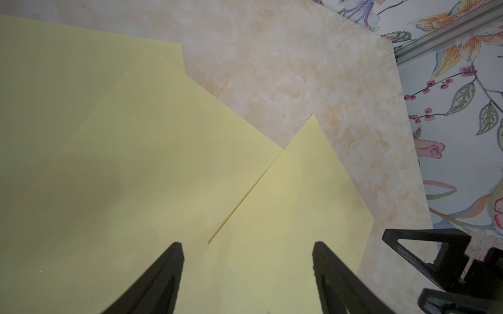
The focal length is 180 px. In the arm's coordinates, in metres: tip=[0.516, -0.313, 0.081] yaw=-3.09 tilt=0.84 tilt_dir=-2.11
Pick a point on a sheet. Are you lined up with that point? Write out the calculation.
Sheet: pixel (163, 160)
Spot straight below the gripper: (209, 230)
Error right in the picture ≈ -0.039 m
Error up in the picture ≈ 0.053 m
Picture right, in the arm's axes = (cos(yaw), sin(yaw)) = (cos(-3.09), sin(-3.09)) = (-0.999, -0.052)
Picture up, in the arm's axes = (-sin(yaw), cos(yaw)) = (0.052, -0.999)
Move = error right × picture right + error up × picture up = -0.039 × (-0.999, -0.052) + 0.053 × (0.052, -0.999) = (0.042, -0.051) m
Goal = tip + move = (0.516, -0.313) + (0.042, -0.051) = (0.558, -0.364) m
Distance to move = √(0.042² + (-0.051)²) = 0.066 m
Lined up (within 0.02 m)? 0.066 ≥ 0.02, so no
